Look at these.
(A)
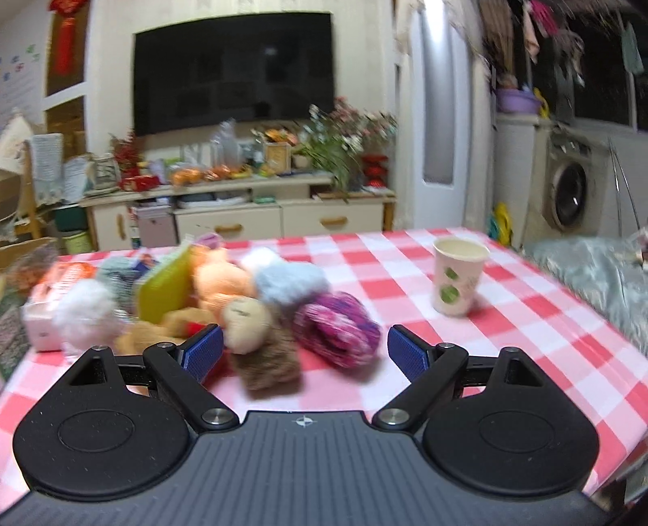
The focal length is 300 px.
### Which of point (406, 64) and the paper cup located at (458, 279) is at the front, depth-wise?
paper cup located at (458, 279)

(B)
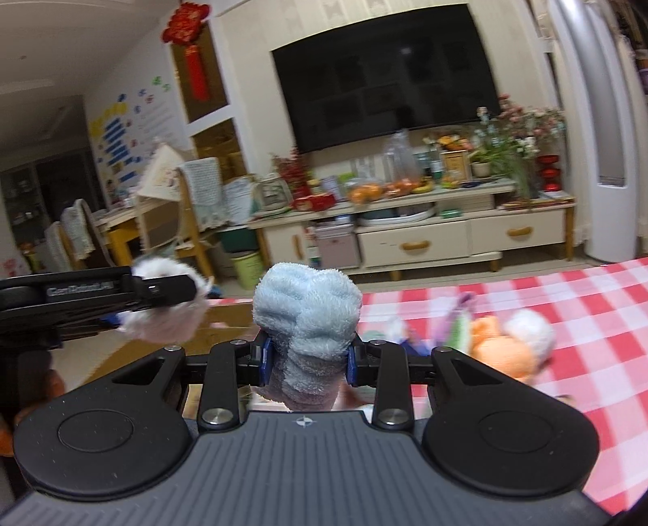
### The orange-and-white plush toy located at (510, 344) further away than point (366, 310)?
No

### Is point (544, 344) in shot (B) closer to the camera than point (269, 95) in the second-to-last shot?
Yes

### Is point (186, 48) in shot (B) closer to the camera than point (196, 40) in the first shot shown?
No

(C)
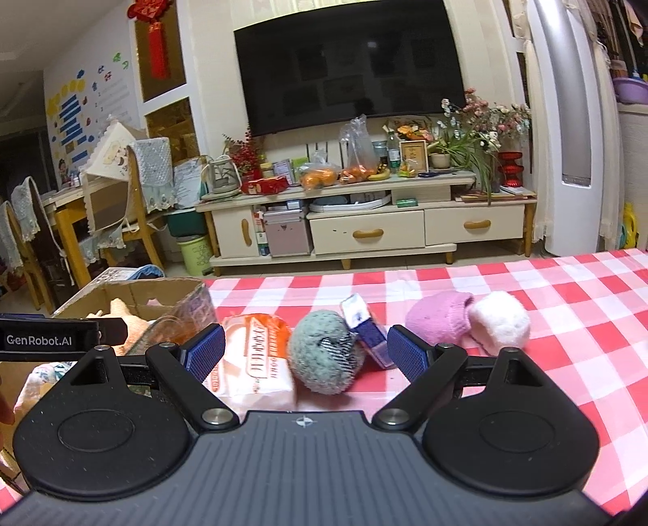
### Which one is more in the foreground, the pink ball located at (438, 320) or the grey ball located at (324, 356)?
grey ball

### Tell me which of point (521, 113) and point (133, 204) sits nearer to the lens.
point (521, 113)

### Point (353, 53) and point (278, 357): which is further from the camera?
point (353, 53)

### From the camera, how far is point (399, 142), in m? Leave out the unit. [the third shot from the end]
1.43

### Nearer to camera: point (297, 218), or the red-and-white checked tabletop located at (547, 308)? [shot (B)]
red-and-white checked tabletop located at (547, 308)

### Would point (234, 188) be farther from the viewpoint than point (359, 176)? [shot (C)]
Yes

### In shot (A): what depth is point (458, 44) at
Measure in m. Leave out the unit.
1.03

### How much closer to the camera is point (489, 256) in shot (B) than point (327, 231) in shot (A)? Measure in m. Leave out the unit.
0.26

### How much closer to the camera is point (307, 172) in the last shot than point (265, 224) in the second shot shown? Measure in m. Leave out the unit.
0.24

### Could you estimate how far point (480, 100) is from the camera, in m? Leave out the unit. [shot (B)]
1.21

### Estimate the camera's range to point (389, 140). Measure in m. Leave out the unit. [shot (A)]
1.56

